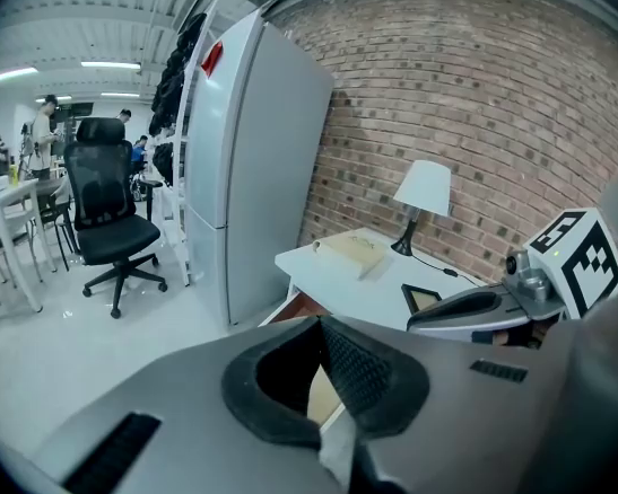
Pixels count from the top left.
Which sits in front relative to the camera, the spot at pixel (334, 254) or the spot at pixel (356, 291)? Tell me briefly. Going with the spot at pixel (356, 291).
So how far away from us is the spot at pixel (280, 261) in this picture? Roughly is fine. Tell me briefly. 42 cm, roughly.
Depth estimate for the spot at pixel (447, 291), please. Roughly is fine. Answer in a sentence. That's 44 cm.
What depth would a depth sensor at the camera report for the spot at pixel (197, 220)? Roughly is fine. Tell me briefly. Maybe 76 cm.
